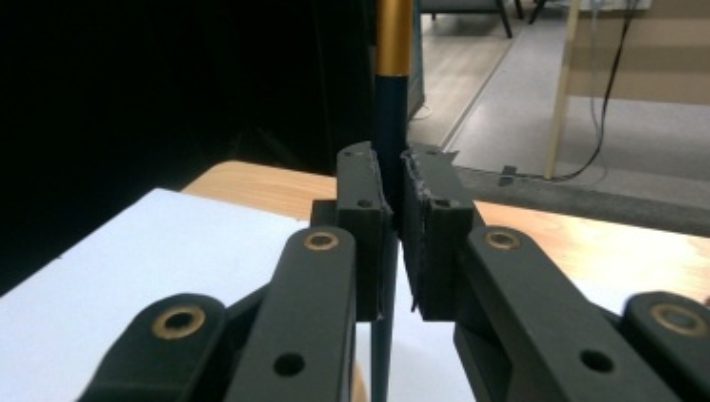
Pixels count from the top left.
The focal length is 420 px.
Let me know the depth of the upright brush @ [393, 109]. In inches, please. 3.9 in
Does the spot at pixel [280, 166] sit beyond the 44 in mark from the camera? yes
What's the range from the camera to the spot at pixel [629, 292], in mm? 280 mm
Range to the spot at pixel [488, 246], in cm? 7.2 cm
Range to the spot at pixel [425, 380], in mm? 253 mm
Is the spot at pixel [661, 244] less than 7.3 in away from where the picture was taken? no
